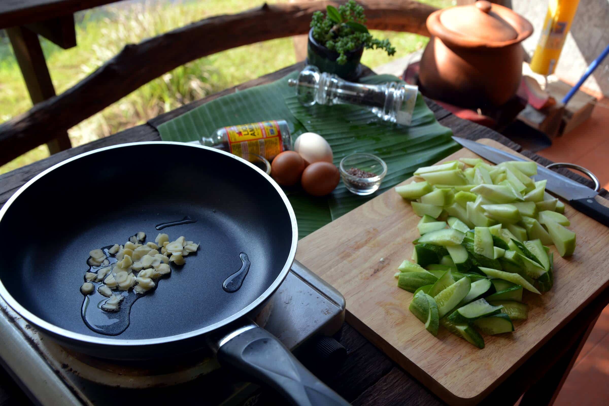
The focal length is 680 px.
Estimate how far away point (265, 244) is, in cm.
69.1
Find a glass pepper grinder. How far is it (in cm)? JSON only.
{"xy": [357, 94], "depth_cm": 103.8}
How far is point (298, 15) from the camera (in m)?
1.294
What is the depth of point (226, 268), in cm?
66.9
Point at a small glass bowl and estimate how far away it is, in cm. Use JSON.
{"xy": [365, 167], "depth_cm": 91.7}
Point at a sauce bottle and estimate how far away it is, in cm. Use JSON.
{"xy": [253, 138], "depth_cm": 89.9}
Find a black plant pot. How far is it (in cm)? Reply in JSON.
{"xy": [331, 59], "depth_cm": 103.2}
